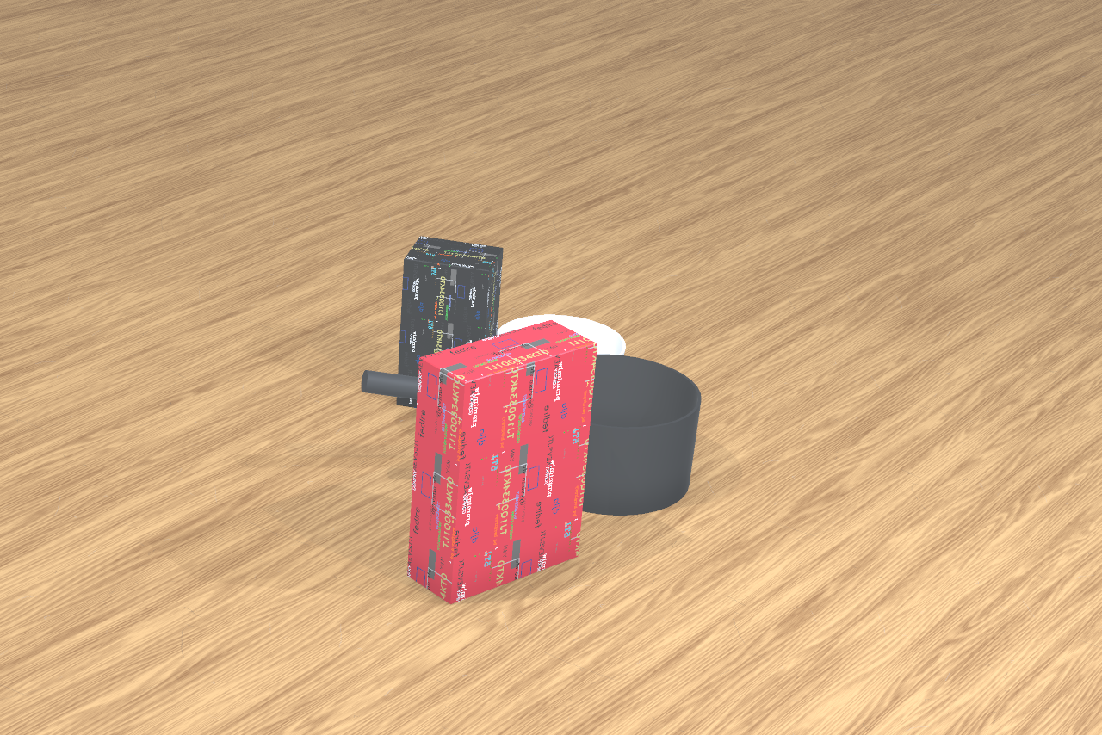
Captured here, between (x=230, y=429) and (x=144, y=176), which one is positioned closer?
(x=230, y=429)

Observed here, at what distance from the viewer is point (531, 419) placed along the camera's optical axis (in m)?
2.08

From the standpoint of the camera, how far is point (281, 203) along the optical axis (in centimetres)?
296.4

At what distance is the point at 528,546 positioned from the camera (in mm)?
2137

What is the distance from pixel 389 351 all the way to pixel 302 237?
0.34 m

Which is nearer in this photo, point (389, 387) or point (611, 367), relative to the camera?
point (389, 387)

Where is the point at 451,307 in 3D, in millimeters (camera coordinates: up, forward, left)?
(61, 2400, 102)

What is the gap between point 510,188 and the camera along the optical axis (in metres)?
3.08

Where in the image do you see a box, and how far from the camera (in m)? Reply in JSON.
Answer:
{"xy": [499, 459], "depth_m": 2.068}

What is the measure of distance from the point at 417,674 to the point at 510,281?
880mm

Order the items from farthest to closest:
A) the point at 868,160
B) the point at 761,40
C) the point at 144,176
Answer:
the point at 761,40 → the point at 868,160 → the point at 144,176

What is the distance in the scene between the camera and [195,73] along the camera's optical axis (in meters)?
3.41

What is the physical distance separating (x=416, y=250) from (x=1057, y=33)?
6.173ft

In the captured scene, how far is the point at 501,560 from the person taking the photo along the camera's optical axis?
6.952 ft

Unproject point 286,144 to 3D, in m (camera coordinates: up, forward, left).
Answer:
(0.301, 3.166, 0.357)

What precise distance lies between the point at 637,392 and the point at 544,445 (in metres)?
0.31

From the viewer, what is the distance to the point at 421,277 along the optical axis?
2.39 m

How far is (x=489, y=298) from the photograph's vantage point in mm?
2399
